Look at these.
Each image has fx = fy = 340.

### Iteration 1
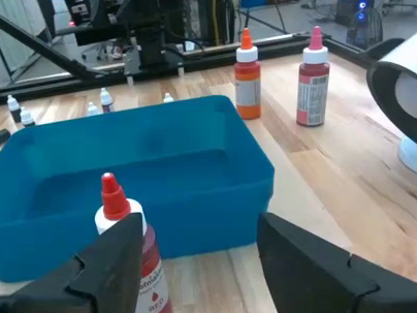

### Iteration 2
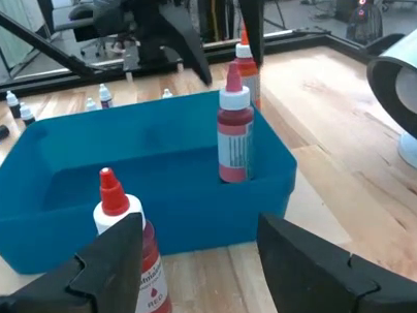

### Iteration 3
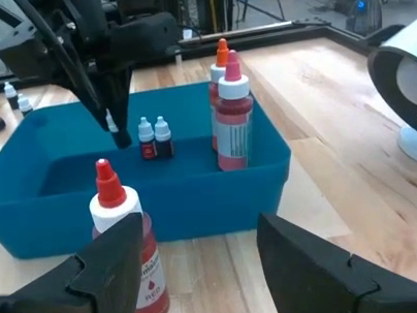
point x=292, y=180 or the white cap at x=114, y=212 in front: The white cap at x=114, y=212.
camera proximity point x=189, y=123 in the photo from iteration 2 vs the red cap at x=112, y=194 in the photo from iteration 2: The red cap at x=112, y=194 in the photo from iteration 2.
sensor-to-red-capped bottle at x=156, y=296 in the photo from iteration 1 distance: 205mm.
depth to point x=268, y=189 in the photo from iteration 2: 252mm.
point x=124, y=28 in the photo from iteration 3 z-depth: 271mm.
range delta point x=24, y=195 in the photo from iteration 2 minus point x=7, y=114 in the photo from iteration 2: -288mm.
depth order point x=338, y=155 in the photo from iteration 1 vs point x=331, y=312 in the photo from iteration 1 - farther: Point x=338, y=155 in the photo from iteration 1.
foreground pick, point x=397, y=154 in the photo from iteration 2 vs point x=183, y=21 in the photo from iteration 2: Point x=183, y=21 in the photo from iteration 2.
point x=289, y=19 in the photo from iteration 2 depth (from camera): 3548mm.
